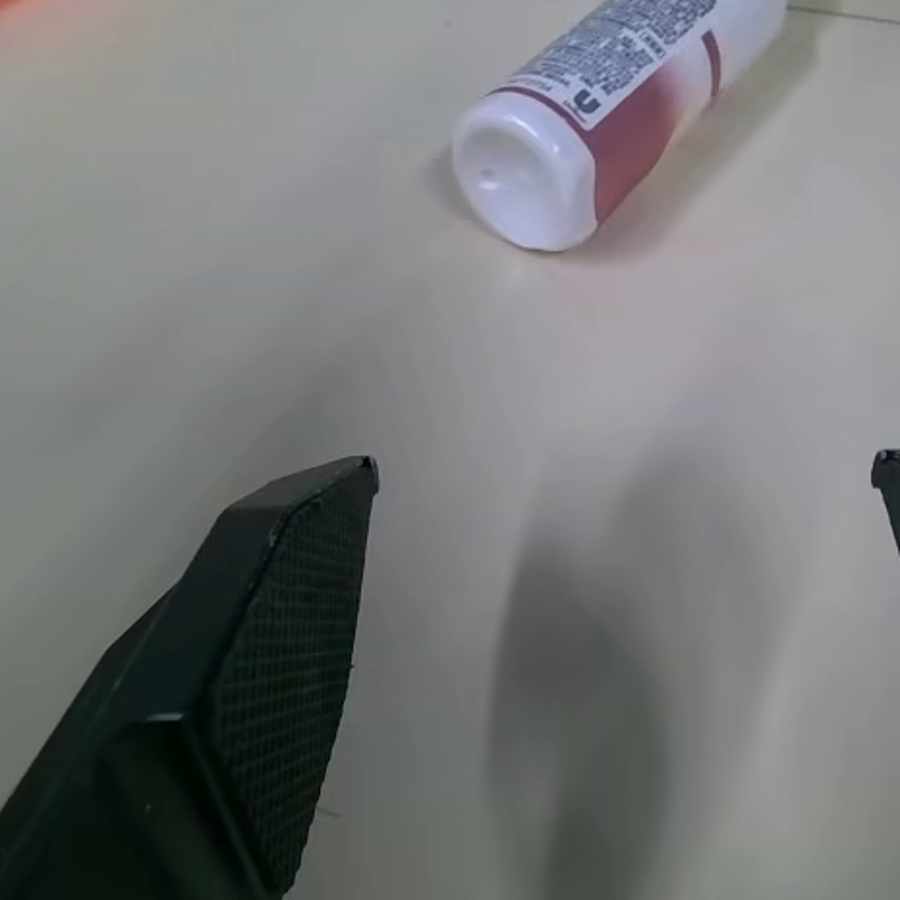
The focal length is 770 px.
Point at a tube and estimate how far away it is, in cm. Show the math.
Pixel: (613, 99)
Endpoints: (570, 30), (677, 137)
Size in the image = √((677 − 570)² + (137 − 30)²) = 151 px
Real size ≈ 3.6 cm
Distance from the camera = focal length × real size ÷ size in the image = 770 × 3.6 ÷ 151 = 18.4 cm
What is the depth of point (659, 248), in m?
0.194
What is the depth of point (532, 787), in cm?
12.0
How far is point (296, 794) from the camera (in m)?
0.069
